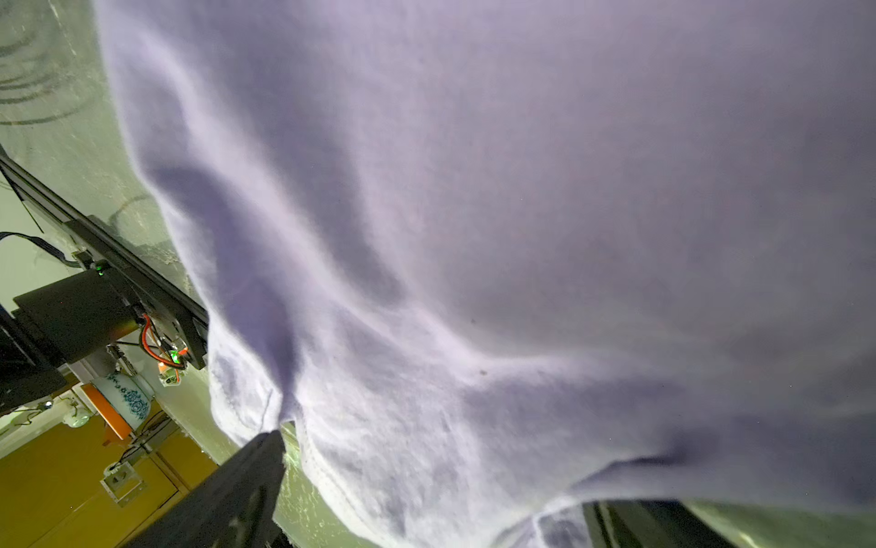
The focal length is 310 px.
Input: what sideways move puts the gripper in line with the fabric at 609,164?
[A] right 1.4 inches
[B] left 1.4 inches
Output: [A] right 1.4 inches
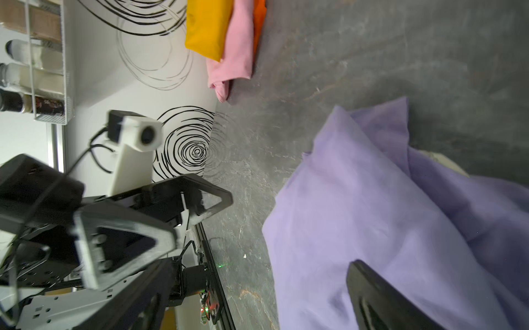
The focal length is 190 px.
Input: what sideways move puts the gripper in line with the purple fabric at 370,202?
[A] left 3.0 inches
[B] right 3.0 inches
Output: [B] right 3.0 inches
